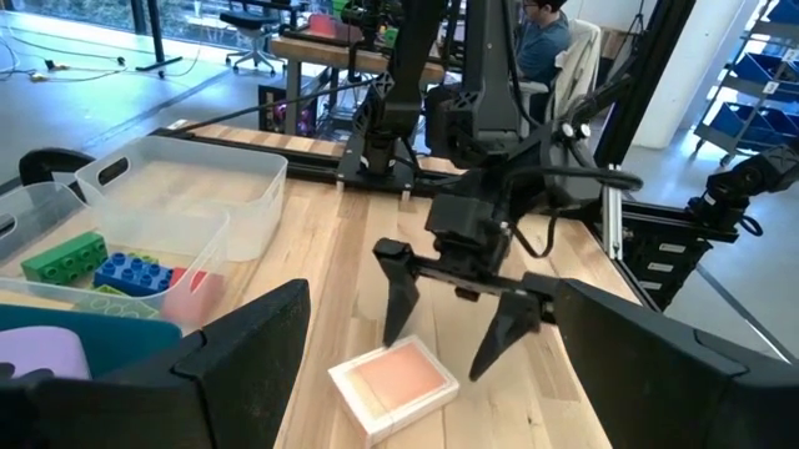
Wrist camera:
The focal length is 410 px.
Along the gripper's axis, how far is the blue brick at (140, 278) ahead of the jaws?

I'd say 9.3 inches.

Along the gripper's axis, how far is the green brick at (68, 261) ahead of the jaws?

I'd say 9.8 inches.

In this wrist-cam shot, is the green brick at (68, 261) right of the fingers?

No

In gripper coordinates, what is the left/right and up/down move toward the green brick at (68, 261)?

It's 12.9 inches to the left and 4.1 inches down.

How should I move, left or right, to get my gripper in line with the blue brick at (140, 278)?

Left, that's it.

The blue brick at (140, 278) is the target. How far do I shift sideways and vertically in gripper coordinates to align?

Aligning the claw with the blue brick at (140, 278) in the gripper frame takes 10.0 inches to the left and 4.5 inches down.

